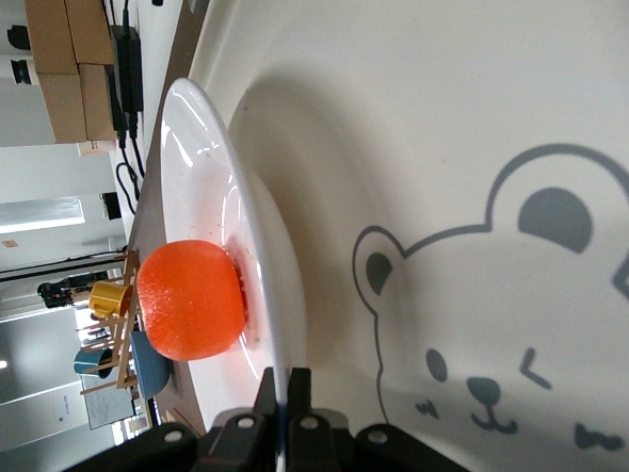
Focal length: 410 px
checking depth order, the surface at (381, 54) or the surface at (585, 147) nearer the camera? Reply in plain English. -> The surface at (585, 147) is closest.
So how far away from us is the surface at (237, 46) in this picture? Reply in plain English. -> I'd estimate 240 millimetres.
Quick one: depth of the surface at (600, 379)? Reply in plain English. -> It's about 90 millimetres away.
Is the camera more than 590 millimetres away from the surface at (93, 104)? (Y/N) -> Y
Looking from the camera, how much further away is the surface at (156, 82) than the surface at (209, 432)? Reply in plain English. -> It's 374 millimetres farther away.
